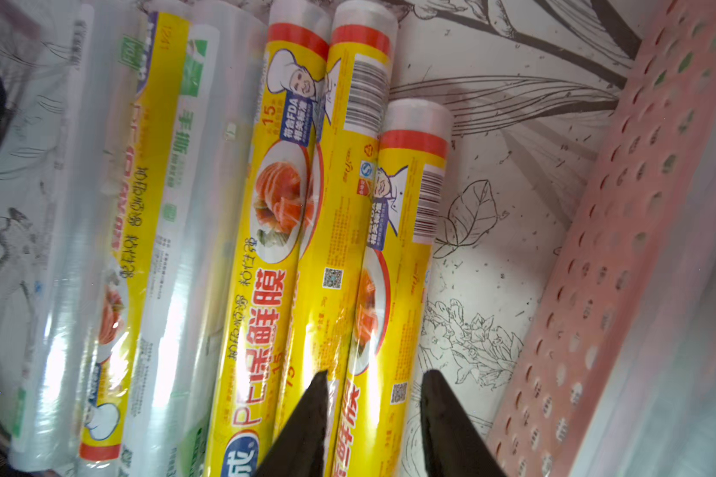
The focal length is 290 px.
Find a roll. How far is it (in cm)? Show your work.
Pixel: (416, 134)
Endpoints: (358, 290), (425, 300)
Apparent size = sqrt((425 - 358)^2 + (300 - 290)^2) = 68 px
True size: about 3.8 cm
Depth = focal length * true size / apparent size = 290 * 3.8 / 68 = 16.2 cm
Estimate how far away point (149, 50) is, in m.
0.186
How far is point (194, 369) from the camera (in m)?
0.187
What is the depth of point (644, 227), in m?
0.105
